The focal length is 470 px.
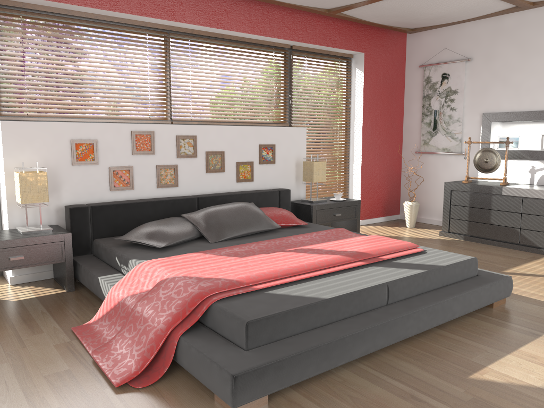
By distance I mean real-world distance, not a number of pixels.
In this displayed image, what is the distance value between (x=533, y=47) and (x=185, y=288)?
453cm

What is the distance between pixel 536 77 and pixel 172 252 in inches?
164

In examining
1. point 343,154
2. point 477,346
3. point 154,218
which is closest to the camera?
point 477,346

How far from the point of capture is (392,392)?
2.02 m

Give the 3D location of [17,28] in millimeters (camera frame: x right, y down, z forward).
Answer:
(-1966, -1354, 3643)

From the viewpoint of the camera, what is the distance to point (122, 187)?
154 inches

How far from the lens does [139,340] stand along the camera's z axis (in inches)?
88.1

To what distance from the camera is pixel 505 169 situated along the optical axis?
4928mm

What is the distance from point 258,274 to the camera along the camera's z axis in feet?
8.24

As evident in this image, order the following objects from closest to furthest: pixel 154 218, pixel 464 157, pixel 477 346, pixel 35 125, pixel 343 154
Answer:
pixel 477 346
pixel 35 125
pixel 154 218
pixel 464 157
pixel 343 154

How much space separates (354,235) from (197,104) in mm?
2047

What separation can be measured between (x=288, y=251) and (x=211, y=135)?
1.79 m

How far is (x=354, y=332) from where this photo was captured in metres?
2.19

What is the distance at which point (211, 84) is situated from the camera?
15.2 ft

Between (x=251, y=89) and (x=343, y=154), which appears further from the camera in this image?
(x=343, y=154)

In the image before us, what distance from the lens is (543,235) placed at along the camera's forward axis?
443 cm

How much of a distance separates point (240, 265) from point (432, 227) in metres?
3.81

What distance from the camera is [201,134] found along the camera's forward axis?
4326 millimetres

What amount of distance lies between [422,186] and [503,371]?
410cm

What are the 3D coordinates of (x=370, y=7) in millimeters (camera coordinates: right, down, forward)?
(965, -1937, 4637)

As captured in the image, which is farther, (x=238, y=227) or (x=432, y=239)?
(x=432, y=239)

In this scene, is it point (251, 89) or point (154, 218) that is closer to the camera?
point (154, 218)

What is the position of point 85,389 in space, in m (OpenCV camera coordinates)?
(-0.81, 0.80, 2.04)
